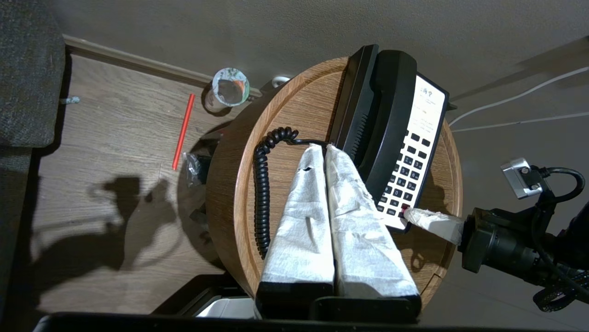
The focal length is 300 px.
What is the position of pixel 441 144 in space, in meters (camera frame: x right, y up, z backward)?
(0.247, 0.050, -0.498)

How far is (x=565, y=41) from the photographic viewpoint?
455mm

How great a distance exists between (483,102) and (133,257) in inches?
40.17

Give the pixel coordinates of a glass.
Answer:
(230, 87)

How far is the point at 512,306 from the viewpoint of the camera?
31.66 inches

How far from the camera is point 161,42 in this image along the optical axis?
0.628 metres

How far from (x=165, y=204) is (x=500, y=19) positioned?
33.88 inches

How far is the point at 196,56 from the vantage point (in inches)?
27.01

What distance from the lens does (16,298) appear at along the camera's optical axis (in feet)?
2.290

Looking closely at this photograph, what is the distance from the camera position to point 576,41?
0.452 meters

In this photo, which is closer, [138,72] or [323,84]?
[323,84]

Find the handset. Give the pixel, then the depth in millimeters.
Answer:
(386, 115), 329 millimeters

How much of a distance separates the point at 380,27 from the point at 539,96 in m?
0.459

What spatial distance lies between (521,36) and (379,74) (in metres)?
0.291

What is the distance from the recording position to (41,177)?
716 millimetres

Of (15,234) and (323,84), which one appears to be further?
(15,234)

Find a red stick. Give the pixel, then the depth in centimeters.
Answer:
(182, 131), 87.7 centimeters

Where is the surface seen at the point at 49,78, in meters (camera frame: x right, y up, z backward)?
(-0.465, 0.180, -0.544)

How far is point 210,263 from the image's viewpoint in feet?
3.010

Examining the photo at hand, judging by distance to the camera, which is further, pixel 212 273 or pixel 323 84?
pixel 212 273
